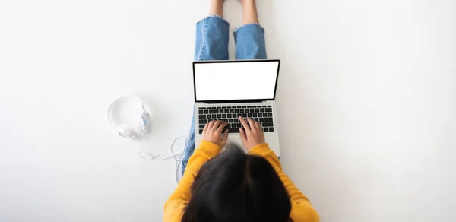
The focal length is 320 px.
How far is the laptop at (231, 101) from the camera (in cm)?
92.7
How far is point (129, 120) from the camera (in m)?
0.99
